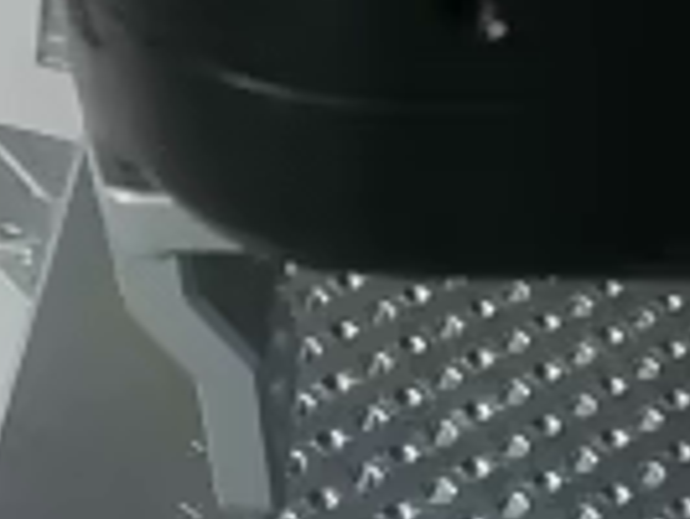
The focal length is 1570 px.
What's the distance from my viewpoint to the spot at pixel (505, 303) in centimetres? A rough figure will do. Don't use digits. Forty-seven centimetres
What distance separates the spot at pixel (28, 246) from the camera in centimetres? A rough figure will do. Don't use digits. Forty-six centimetres
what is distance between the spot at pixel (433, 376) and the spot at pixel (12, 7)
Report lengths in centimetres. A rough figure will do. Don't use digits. Twenty centimetres
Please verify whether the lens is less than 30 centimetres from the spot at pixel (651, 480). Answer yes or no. No
